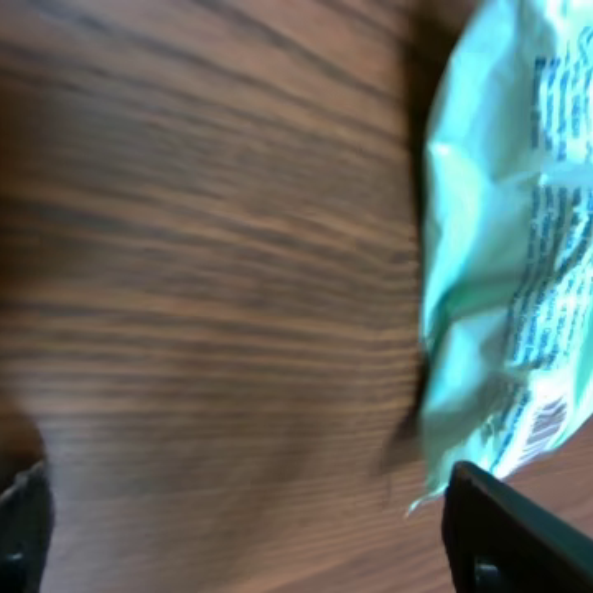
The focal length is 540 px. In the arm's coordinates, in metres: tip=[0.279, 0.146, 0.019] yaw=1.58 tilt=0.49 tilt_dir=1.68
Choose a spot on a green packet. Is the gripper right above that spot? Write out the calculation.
Green packet: pixel (592, 91)
Going straight down, the gripper lands at: (184, 409)
Gap right in the image ≈ 0.071 m
Gap up in the image ≈ 0.066 m
Image right, in the arm's axes = (cos(yaw), sin(yaw)) = (cos(1.58), sin(1.58)) = (-0.009, 1.000)
Image up, in the arm's axes = (-sin(yaw), cos(yaw)) = (-1.000, -0.009)
Move = gap right × image right + gap up × image up = 0.071 × (-0.009, 1.000) + 0.066 × (-1.000, -0.009) = (-0.067, 0.070) m
New position = tip + move = (0.279, 0.146) + (-0.067, 0.070) = (0.212, 0.216) m
Distance to move = √((-0.067)² + 0.070²) = 0.097 m
Lined up (within 0.02 m)? 0.097 ≥ 0.02, so no
